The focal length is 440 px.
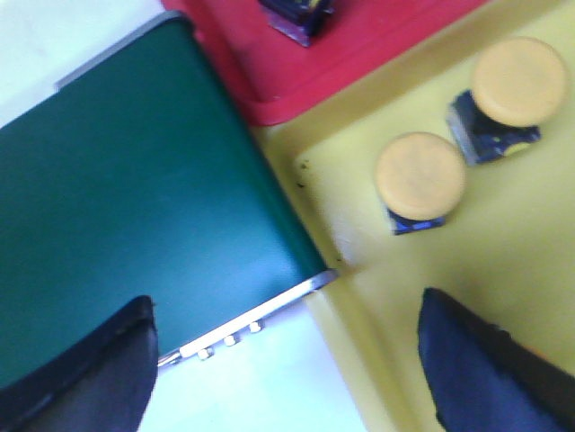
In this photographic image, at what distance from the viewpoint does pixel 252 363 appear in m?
0.269

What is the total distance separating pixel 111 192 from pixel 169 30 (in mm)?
89

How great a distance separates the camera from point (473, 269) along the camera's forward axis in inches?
9.97

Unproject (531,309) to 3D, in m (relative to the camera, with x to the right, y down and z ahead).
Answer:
(0.136, 0.057, 0.246)

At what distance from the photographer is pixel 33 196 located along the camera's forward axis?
233mm

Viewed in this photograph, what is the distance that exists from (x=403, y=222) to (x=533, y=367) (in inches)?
6.40

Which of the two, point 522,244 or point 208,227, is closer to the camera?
point 208,227

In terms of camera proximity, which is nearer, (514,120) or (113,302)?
(514,120)

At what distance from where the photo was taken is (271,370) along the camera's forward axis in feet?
0.874

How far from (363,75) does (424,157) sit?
0.079m

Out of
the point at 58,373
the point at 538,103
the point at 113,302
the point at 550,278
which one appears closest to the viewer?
the point at 58,373

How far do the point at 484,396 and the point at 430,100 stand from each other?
21.9cm

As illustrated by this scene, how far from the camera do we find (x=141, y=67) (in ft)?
0.760

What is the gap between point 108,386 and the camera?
0.086 meters

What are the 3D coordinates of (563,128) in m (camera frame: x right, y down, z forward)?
(0.159, -0.044, 0.255)

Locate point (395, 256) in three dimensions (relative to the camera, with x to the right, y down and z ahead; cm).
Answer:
(6.6, 3.0, 26.1)

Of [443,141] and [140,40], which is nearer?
[443,141]

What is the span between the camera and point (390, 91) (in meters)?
0.267

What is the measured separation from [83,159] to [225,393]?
15.8 cm

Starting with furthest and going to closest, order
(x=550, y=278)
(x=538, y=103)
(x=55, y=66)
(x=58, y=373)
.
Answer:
(x=55, y=66)
(x=550, y=278)
(x=538, y=103)
(x=58, y=373)

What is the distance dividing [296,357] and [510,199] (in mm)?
155

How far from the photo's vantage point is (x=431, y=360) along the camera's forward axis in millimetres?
107

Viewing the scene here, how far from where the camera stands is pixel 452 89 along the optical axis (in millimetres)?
269
